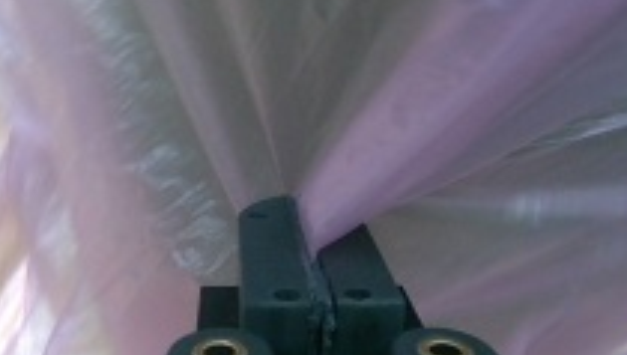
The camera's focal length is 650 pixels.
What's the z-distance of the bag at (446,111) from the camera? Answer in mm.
The depth is 121 millimetres.
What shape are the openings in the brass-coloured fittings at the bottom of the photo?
Round.
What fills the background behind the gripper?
Thin, translucent pinkish plastic with folds and wrinkles fills the background.
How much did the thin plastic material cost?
Can't tell from the photo.
